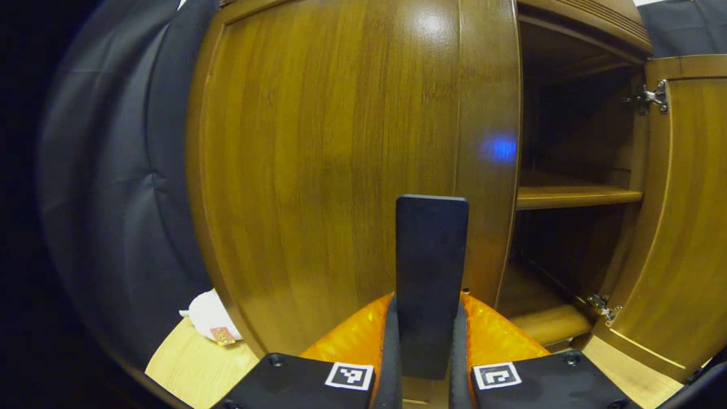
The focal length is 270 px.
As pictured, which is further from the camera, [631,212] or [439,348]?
[631,212]

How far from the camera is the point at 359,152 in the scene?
15.3 centimetres

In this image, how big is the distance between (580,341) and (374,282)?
47.9cm

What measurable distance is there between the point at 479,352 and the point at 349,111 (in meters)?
0.154

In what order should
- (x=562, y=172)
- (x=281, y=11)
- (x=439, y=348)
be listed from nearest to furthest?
(x=439, y=348) < (x=281, y=11) < (x=562, y=172)

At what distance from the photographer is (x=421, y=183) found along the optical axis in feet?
0.504

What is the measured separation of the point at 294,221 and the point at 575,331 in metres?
0.487

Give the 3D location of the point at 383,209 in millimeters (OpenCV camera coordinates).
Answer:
(13, 4, 161)

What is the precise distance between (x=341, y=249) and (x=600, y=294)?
0.446 metres

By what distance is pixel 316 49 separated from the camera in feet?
0.448

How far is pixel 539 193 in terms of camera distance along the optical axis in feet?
0.817

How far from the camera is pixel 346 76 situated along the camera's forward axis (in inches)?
5.48

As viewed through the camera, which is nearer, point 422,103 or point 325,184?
point 422,103

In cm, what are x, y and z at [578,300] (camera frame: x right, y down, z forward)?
(39.7, 23.7, 35.0)

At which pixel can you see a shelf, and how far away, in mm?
(575, 194), 228 mm

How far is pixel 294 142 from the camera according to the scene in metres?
0.159

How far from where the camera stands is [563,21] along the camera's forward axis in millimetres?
139

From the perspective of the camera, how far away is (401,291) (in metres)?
0.107
